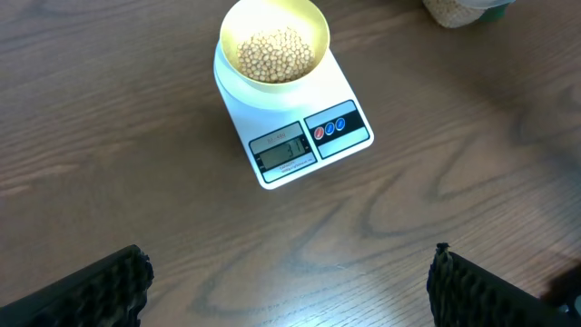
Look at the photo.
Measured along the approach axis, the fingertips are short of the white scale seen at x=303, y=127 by 10.6 inches.
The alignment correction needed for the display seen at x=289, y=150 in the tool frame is 0.2 inches left and 2.7 inches down.
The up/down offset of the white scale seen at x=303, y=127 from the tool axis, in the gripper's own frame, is 1.8 inches down.
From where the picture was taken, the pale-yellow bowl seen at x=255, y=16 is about 13.4 inches away.
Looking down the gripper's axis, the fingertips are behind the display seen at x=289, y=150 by 10.0 inches.
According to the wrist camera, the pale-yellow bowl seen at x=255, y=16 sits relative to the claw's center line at 3.0 inches up.
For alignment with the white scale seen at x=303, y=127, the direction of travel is right.
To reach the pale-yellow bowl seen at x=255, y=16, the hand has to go left.
